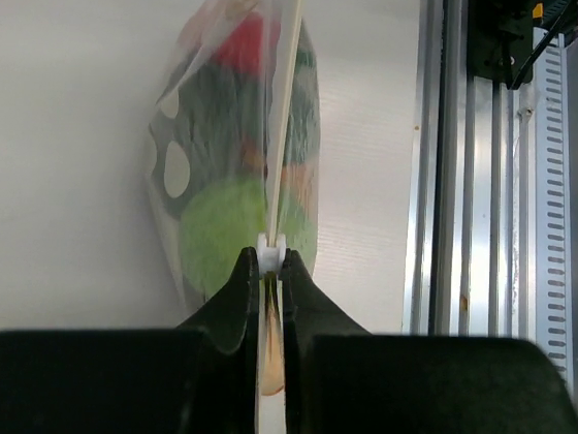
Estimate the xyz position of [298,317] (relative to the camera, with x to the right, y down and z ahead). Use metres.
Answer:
(0.002, 0.021, 0.085)

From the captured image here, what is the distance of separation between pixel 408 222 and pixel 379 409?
1.122ft

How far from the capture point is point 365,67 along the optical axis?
1.232 ft

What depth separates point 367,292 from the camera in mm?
342

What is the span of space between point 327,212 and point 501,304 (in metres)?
0.182

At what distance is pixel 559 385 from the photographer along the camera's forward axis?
0.031 m

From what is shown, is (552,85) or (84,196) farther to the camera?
(552,85)

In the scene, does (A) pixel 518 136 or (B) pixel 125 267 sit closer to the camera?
(B) pixel 125 267

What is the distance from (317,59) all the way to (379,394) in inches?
14.48

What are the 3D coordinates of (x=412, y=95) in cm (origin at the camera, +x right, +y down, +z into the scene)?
(11.8, -11.6, 38.3)

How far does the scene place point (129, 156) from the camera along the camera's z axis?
1.030 ft

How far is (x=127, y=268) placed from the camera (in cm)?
30.1

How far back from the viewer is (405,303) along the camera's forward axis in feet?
1.144

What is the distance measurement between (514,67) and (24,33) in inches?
17.59

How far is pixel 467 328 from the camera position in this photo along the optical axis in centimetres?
35.7

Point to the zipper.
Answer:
(283, 113)

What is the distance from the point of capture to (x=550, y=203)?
39.7cm

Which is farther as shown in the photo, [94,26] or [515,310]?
[515,310]
